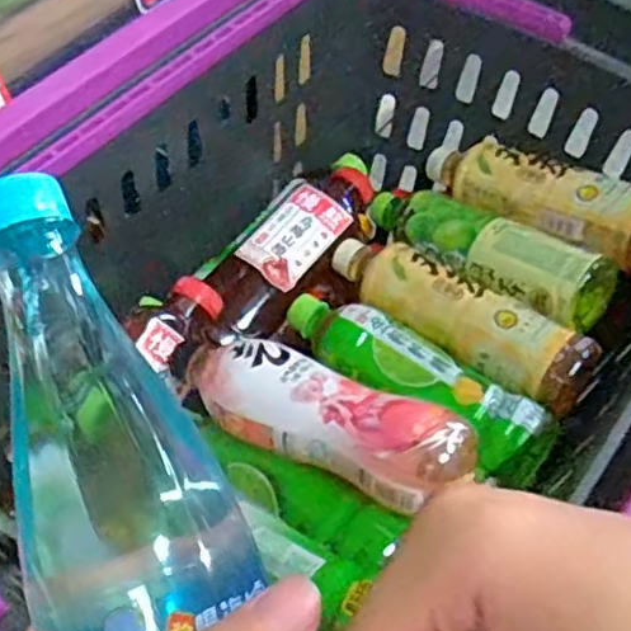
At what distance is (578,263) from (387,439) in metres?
0.227

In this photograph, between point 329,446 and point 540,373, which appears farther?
point 540,373

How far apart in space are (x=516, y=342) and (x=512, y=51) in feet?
0.777

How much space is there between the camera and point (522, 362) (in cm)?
55.2

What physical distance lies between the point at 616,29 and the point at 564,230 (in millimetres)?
148

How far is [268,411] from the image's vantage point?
481 mm

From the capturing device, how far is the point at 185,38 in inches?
21.64

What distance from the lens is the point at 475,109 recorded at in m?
0.678

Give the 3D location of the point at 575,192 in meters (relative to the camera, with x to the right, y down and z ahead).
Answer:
(0.195, -0.093, 0.601)

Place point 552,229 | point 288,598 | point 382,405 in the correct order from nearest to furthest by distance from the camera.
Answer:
1. point 288,598
2. point 382,405
3. point 552,229

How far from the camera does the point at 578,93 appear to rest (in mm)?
612

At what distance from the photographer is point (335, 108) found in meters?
0.732

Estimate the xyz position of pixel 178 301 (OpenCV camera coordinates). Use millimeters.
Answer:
(-102, -10, 575)

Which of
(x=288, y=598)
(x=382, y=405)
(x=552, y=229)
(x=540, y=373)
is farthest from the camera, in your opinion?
(x=552, y=229)

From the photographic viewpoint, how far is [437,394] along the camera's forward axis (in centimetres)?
54.7

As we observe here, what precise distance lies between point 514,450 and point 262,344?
179mm

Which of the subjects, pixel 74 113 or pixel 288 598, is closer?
pixel 288 598

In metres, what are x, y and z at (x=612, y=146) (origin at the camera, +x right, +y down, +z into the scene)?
(0.228, -0.130, 0.617)

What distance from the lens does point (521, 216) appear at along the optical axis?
634 millimetres

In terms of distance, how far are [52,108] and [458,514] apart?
1.324 ft

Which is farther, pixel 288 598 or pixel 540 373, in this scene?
pixel 540 373

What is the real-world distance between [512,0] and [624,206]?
0.176 m

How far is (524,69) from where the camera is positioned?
2.057 ft
